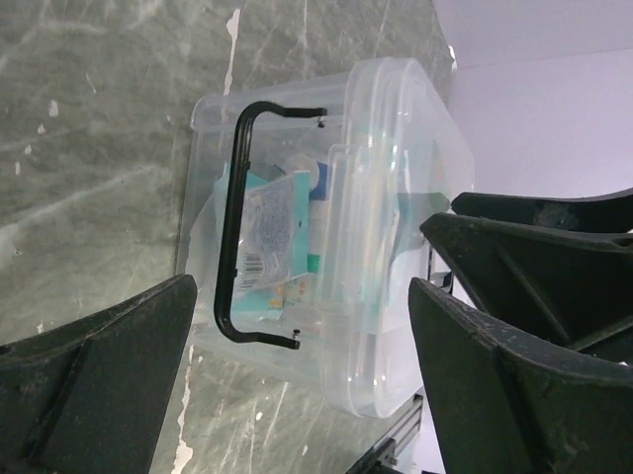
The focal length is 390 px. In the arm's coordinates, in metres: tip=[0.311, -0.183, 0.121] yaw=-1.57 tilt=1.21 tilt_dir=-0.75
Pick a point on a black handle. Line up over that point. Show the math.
Black handle: pixel (227, 272)
Going straight down, the gripper lands at: (237, 277)
Gap right in the image ~ -0.005 m
Gap up in the image ~ 0.004 m
Image right, in the arm's axes = (cos(yaw), sin(yaw)) = (cos(-1.57), sin(-1.57)) = (0.001, -1.000)
Image up, in the arm's axes = (-sin(yaw), cos(yaw)) = (1.000, 0.001)
Move = gap right * image right + gap up * image up = -0.005 * (0.001, -1.000) + 0.004 * (1.000, 0.001) = (0.004, 0.005) m
Target = tip + move = (0.311, -0.183) + (0.004, 0.005) = (0.315, -0.178) m
Distance to move = sqrt(0.004**2 + 0.005**2) = 0.006 m
Lined up to begin with (within 0.02 m)? 0.006 < 0.02, so yes
